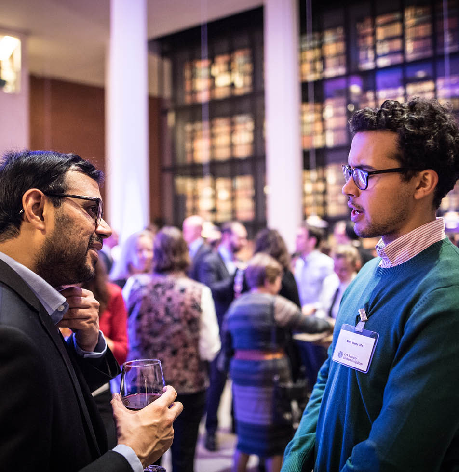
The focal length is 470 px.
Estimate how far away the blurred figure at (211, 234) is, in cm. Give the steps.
Edge pixels: (212, 222), (212, 248)
Physical size: about 32.8 cm
Apparent size = 248 - 222 = 26 px
Depth = focal length * physical size / apparent size = 470 * 32.8 / 26 = 592.9 cm
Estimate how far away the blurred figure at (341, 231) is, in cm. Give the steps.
Edge pixels: (342, 220), (342, 244)
Physical size: about 25.4 cm
Apparent size = 244 - 220 = 24 px
Depth = focal length * physical size / apparent size = 470 * 25.4 / 24 = 497.4 cm
